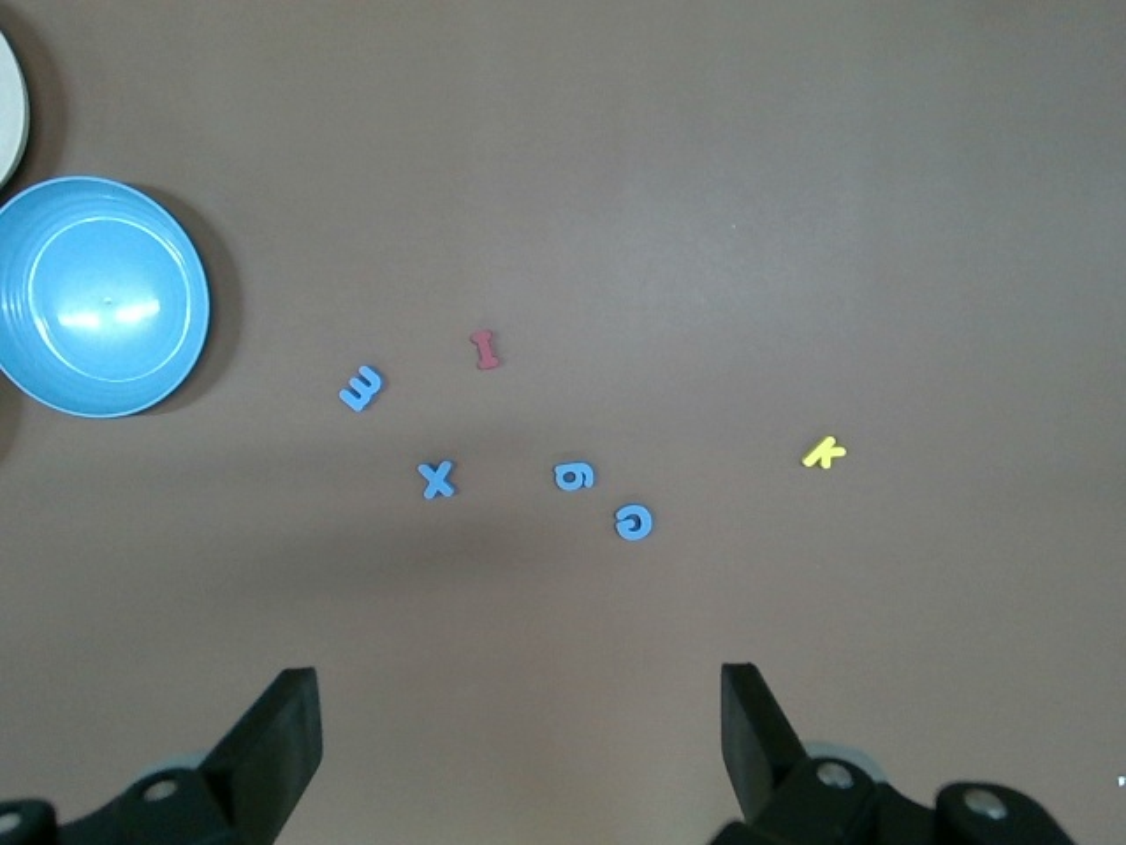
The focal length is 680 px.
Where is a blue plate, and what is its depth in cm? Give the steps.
Location: (102, 286)
Opposite edges: (104, 180), (104, 416)
Span in the image = 416 − 180 = 236 px
Real span ≈ 19.6 cm
Distance from the camera = focal length × real span / span in the image = 680 × 19.6 / 236 = 56.5 cm
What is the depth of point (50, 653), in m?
0.629
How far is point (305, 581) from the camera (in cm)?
61.6
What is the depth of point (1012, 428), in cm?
58.8
